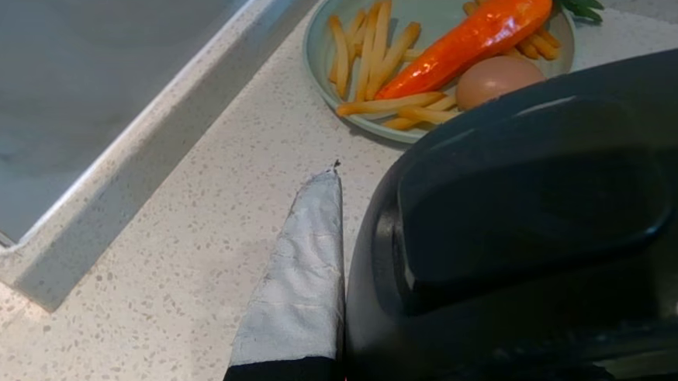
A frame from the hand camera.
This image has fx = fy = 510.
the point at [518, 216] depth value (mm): 74
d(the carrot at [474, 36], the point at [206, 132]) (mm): 209
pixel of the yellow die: Can't see any yellow die
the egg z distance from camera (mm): 338
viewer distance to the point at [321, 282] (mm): 98
